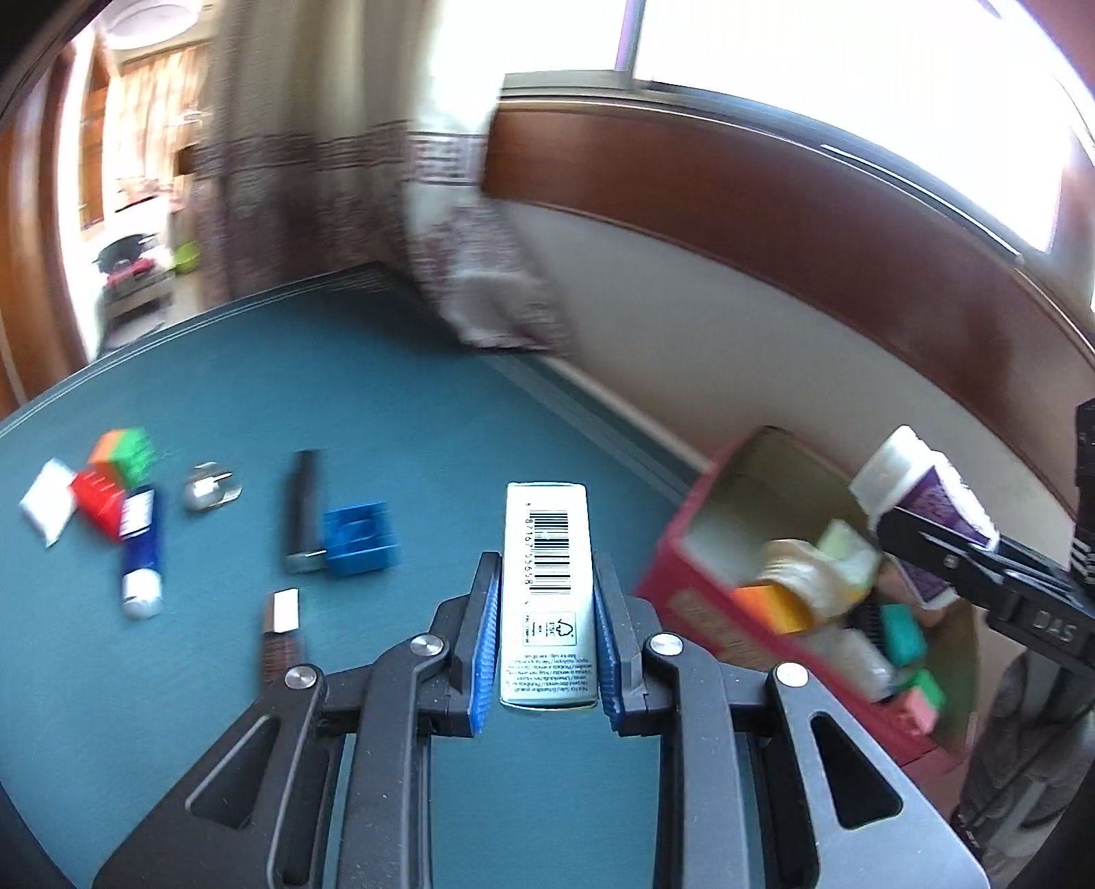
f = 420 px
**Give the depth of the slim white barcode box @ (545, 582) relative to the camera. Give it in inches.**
4.1

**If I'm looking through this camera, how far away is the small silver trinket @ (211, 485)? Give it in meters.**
0.202

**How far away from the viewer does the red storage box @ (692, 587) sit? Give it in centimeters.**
18.1

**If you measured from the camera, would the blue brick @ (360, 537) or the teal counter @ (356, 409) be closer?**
blue brick

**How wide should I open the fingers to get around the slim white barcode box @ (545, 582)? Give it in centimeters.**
2.3

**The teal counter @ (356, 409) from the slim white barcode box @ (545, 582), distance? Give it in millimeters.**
251

